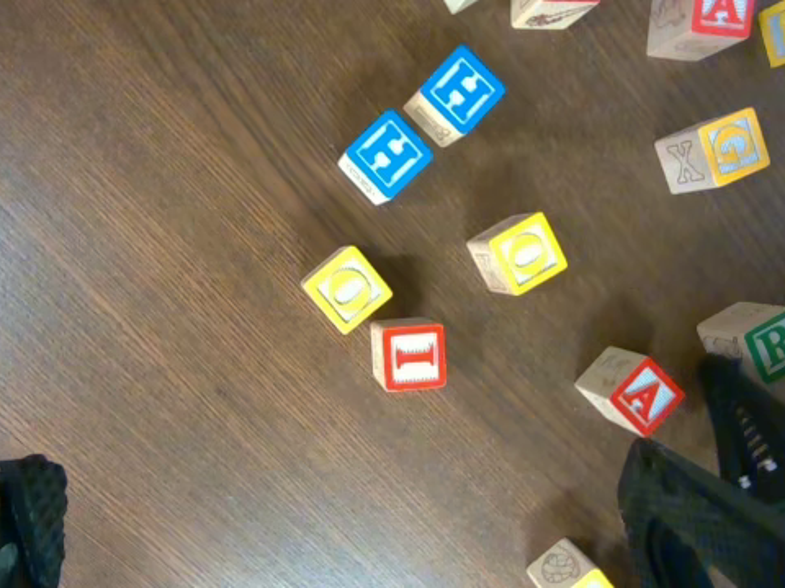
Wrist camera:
Prompt: The pale block at [408, 340] is how far from the camera, in m? Tell me briefly.
Response: Roughly 0.249 m from the viewpoint.

Prompt: Tell me the width of the pale block at [408, 340] in the real world. Give it in m. Tell me briefly.
Response: Around 0.034 m, I'd say.

